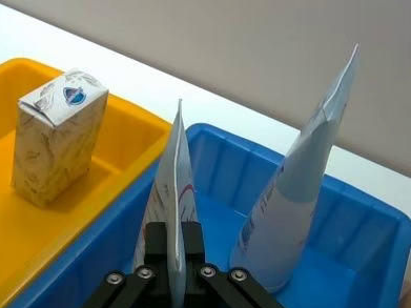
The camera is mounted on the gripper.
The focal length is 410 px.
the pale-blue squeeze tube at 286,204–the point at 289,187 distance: 0.012 m.
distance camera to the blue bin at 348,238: 0.320 m.
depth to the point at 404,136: 0.422 m.
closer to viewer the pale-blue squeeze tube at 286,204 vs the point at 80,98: The pale-blue squeeze tube at 286,204.
